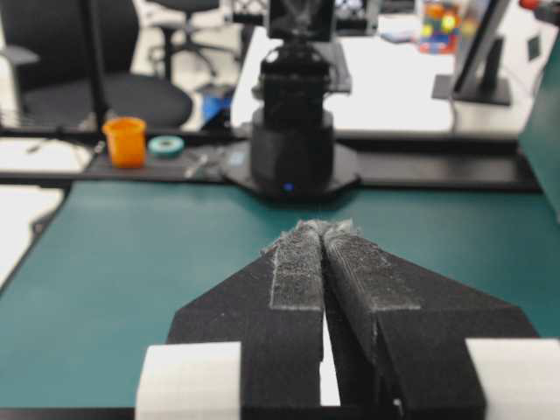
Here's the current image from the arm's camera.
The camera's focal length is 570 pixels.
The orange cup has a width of 0.05 m.
